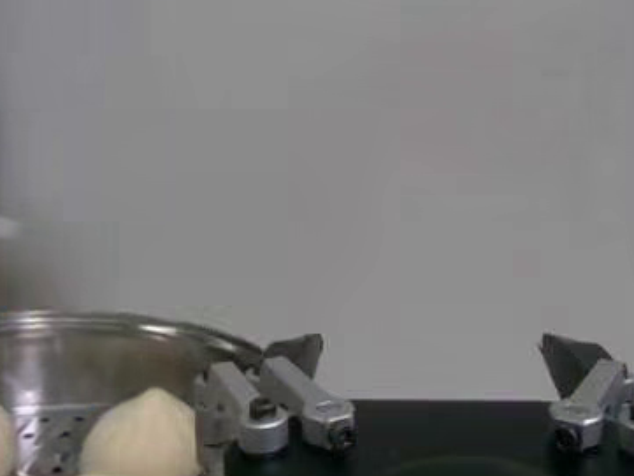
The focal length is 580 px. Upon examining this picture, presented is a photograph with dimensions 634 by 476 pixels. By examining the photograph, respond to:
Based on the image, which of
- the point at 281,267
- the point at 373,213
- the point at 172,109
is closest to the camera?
the point at 373,213

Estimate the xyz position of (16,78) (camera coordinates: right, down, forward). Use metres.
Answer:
(-0.525, -0.285, 1.108)

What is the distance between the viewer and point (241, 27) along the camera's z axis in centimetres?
73.3

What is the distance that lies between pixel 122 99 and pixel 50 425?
23.26 inches

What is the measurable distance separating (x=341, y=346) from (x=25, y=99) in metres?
0.79

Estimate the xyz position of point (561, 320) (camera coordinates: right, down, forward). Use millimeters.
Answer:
(209, 71, 477)

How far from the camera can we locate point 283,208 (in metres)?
0.69

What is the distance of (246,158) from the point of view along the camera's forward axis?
2.398ft

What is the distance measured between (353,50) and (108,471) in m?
0.45

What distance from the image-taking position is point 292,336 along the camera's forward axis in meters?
0.69

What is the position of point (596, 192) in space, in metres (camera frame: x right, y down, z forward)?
(0.231, -0.037, 0.452)

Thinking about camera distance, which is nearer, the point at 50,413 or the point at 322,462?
the point at 322,462

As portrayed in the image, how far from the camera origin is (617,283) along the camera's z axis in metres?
0.44

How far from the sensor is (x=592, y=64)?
0.45 meters

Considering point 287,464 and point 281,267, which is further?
point 281,267

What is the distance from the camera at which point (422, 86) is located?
0.56 metres

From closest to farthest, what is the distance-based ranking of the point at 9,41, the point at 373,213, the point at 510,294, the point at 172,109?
1. the point at 510,294
2. the point at 373,213
3. the point at 172,109
4. the point at 9,41

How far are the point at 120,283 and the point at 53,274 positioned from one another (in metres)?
0.19

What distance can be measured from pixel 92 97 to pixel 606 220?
2.625 ft

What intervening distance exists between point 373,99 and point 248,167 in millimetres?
198

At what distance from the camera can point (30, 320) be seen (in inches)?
18.39

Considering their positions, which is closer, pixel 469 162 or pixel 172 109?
pixel 469 162

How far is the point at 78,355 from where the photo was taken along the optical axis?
464 mm
